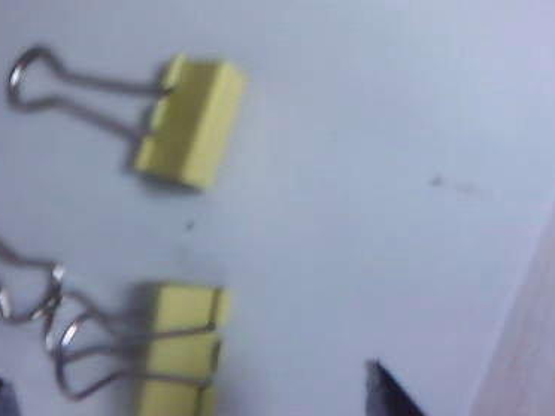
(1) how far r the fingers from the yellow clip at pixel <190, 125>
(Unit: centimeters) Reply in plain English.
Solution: About 6 cm straight-line.
